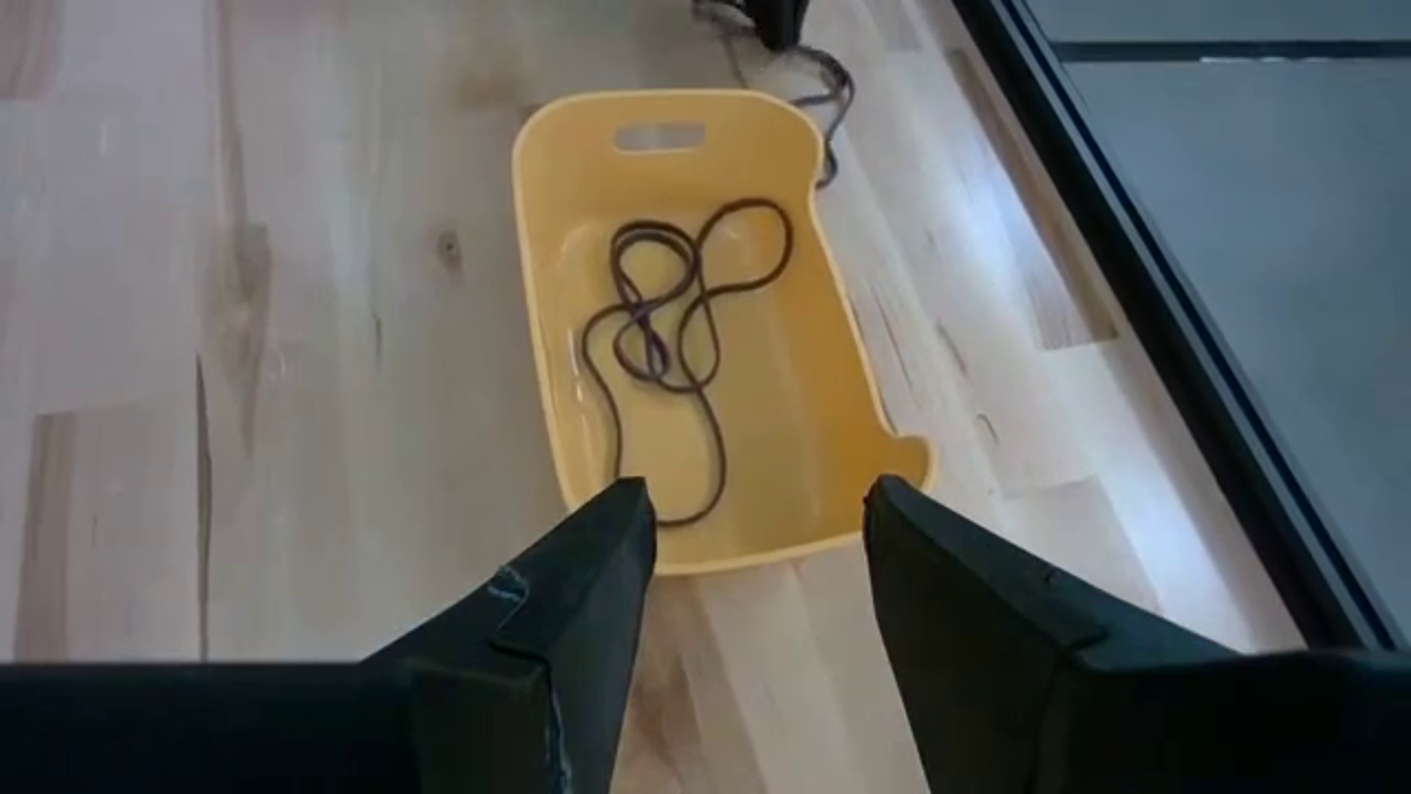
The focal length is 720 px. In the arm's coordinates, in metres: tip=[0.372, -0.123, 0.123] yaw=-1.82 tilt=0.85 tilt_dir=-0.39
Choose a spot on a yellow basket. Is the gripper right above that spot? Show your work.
Yellow basket: at (810, 442)
Spot straight below the gripper: (667, 641)
Gap right in the image ≈ 0.047 m
Gap up in the image ≈ 0.066 m
Image right, in the arm's axes = (cos(yaw), sin(yaw)) = (cos(-1.82), sin(-1.82)) = (-0.247, -0.969)
Image up, in the arm's axes = (-sin(yaw), cos(yaw)) = (0.969, -0.247)
Move = gap right × image right + gap up × image up = 0.047 × (-0.247, -0.969) + 0.066 × (0.969, -0.247) = (0.052, -0.062) m
New position = tip + move = (0.372, -0.123) + (0.052, -0.062) = (0.424, -0.185) m
Length of the move = √(0.052² + (-0.062)²) = 0.081 m
Lined up (within 0.02 m)? 0.081 ≥ 0.02, so no
